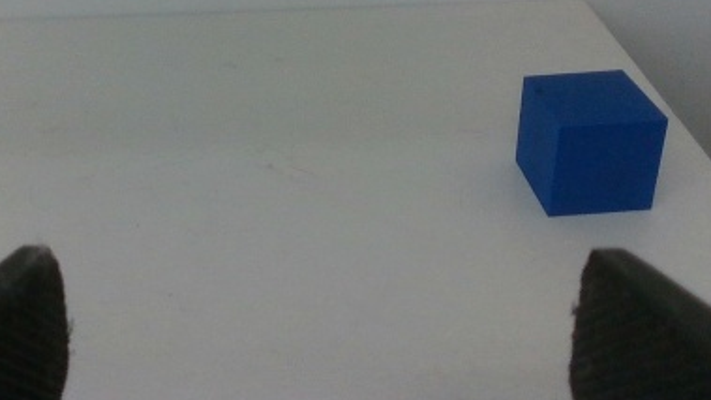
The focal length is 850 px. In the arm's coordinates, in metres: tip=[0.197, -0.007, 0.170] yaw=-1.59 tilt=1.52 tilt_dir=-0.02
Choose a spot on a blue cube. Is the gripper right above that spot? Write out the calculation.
Blue cube: pixel (591, 123)
Where the gripper would land: below the picture
Gap right in the picture ≈ 0.128 m
Gap up in the picture ≈ 0.246 m
Picture right, in the arm's axes = (cos(yaw), sin(yaw)) = (cos(-1.59), sin(-1.59)) = (-0.019, -1.000)
Picture up, in the arm's axes = (-sin(yaw), cos(yaw)) = (1.000, -0.019)
Move = gap right × picture right + gap up × picture up = 0.128 × (-0.019, -1.000) + 0.246 × (1.000, -0.019) = (0.244, -0.133) m
Target = tip + move = (0.197, -0.007) + (0.244, -0.133) = (0.441, -0.140) m
Length of the move = √(0.244² + (-0.133)²) = 0.278 m
Lined up (within 0.02 m)? 0.278 ≥ 0.02, so no
